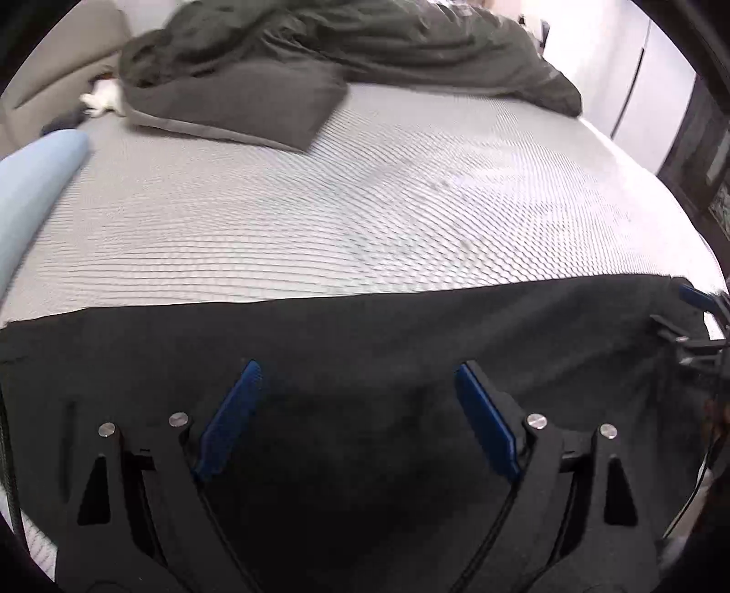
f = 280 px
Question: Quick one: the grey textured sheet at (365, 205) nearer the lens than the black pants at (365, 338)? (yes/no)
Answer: no

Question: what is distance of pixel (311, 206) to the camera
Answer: I'd estimate 25.7 cm.

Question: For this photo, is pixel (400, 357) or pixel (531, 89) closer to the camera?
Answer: Closer: pixel (400, 357)

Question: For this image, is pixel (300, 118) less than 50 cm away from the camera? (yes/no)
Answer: yes

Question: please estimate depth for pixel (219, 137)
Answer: Estimated at 33.1 cm.

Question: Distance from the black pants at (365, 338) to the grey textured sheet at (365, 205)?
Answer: Estimated: 15.0 cm.

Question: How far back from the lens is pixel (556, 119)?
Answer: Approximately 62.3 cm.

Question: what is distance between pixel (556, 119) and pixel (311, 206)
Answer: 91.9 cm

